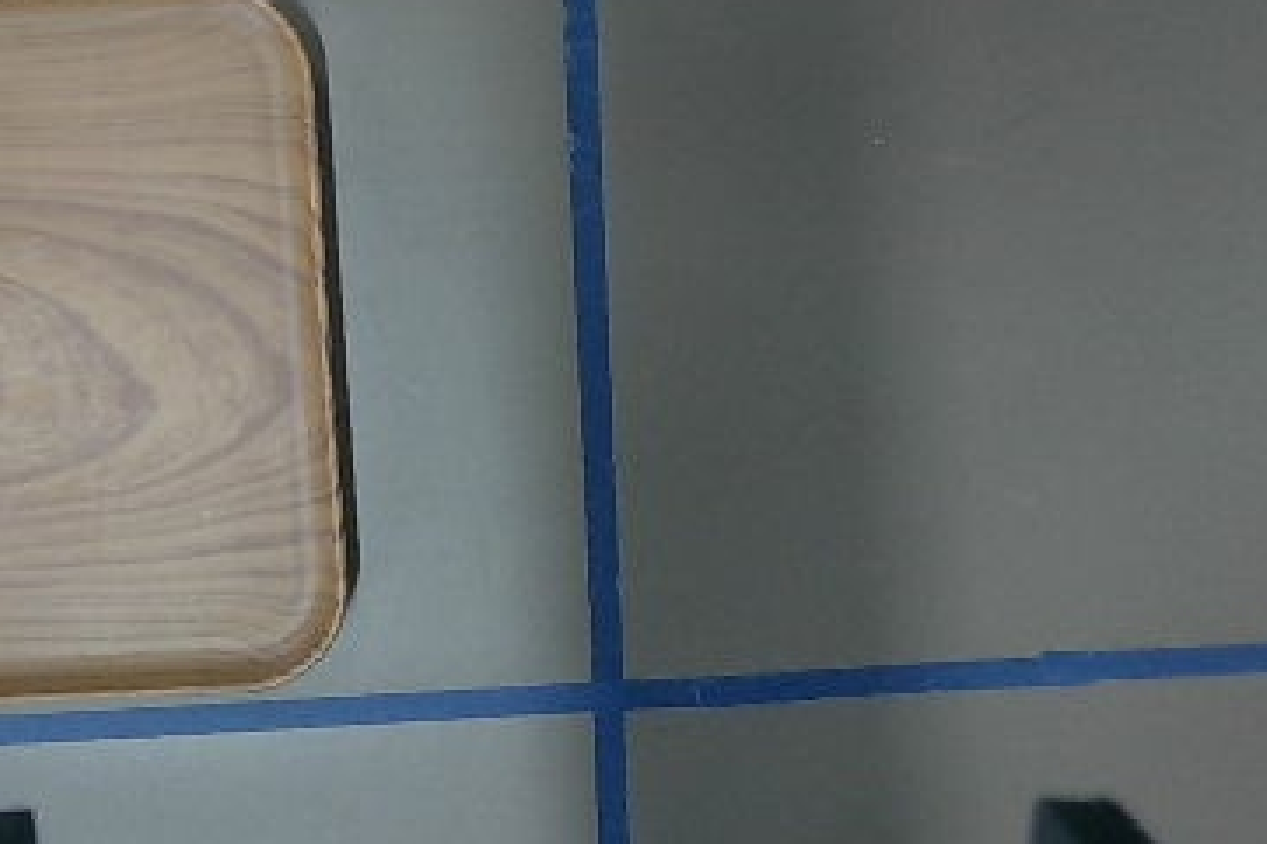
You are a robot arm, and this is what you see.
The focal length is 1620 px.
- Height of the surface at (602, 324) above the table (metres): 0.000
